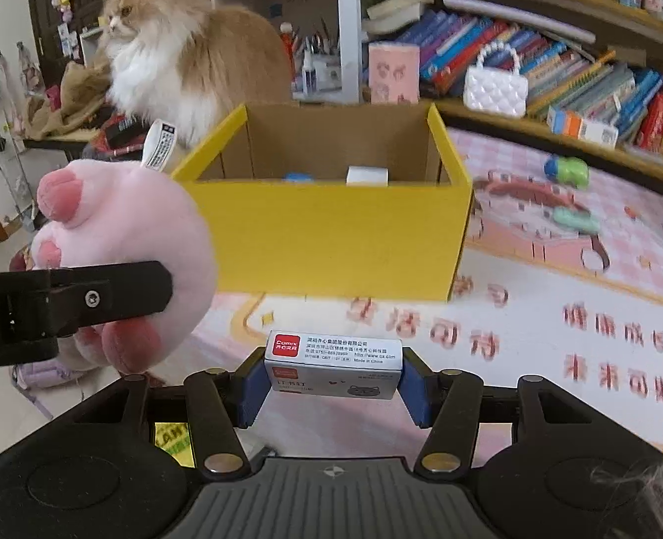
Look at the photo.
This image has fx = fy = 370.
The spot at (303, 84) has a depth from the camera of 84.3 cm.
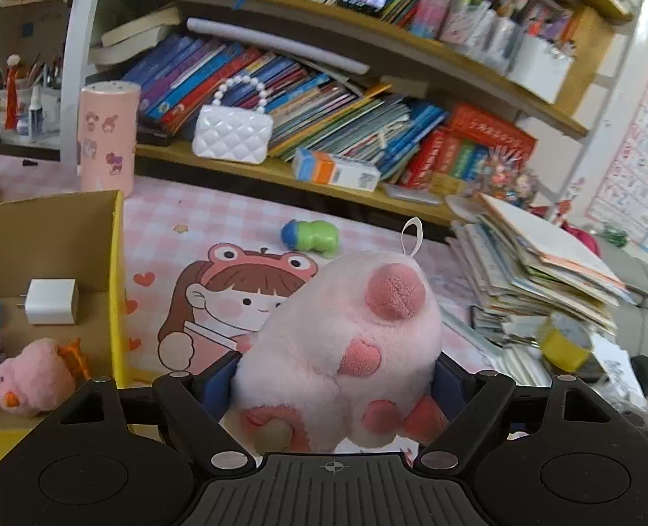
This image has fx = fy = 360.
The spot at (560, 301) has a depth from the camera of 45.4 cm.
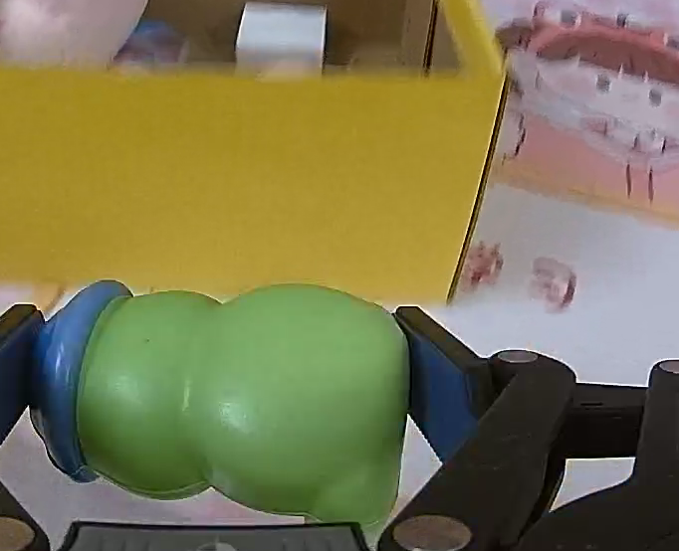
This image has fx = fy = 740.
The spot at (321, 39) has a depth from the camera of 41.9 cm.
